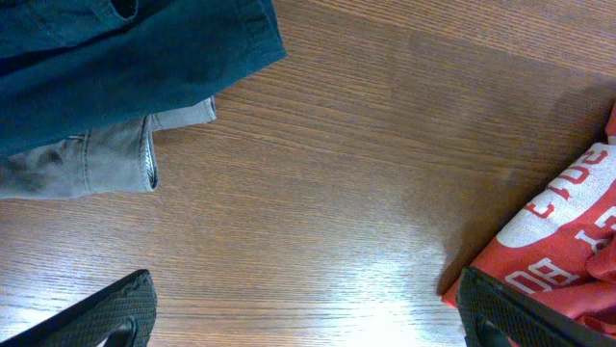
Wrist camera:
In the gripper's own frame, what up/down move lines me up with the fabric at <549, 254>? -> 11 centimeters down
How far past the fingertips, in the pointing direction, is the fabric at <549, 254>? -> 14 centimeters
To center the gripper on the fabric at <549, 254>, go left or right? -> Right
